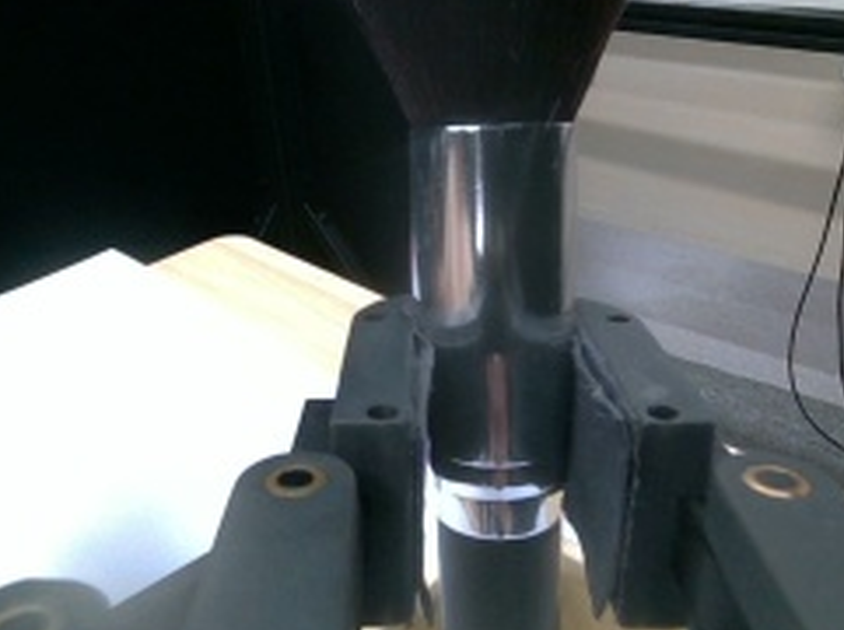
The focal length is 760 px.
The silver ferrule at column 492, row 183: how wide? Use cm. Reply in plain English.
To fit around the silver ferrule at column 492, row 183, the fingers should spread 1.7 centimeters.
What's the real length of the silver ferrule at column 492, row 183, longest dimension? Use cm. Reply in plain English.
The estimate for the length of the silver ferrule at column 492, row 183 is 4.7 centimeters.
What depth does the camera see the silver ferrule at column 492, row 183 at? Use cm. Reply in plain English.
From where the picture was taken, the silver ferrule at column 492, row 183 is about 8.1 centimeters away.
